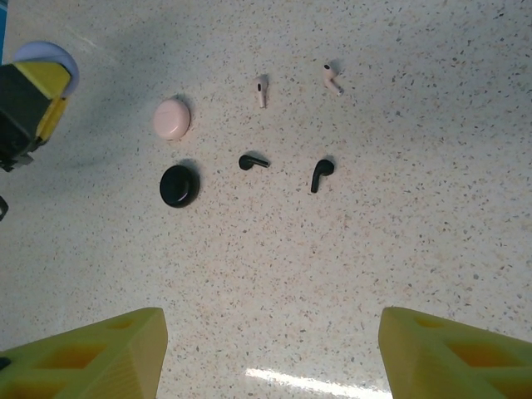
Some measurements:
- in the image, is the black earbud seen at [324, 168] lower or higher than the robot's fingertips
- Higher.
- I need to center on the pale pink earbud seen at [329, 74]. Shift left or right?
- Right.
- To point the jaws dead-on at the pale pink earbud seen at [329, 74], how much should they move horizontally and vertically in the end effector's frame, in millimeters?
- Right 55mm, up 46mm.
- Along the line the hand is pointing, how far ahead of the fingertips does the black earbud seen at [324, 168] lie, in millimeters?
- 210mm.
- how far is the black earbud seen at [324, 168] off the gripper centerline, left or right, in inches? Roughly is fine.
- Right 2in.
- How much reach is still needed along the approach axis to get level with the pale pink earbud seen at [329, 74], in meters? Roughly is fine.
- 0.26m.
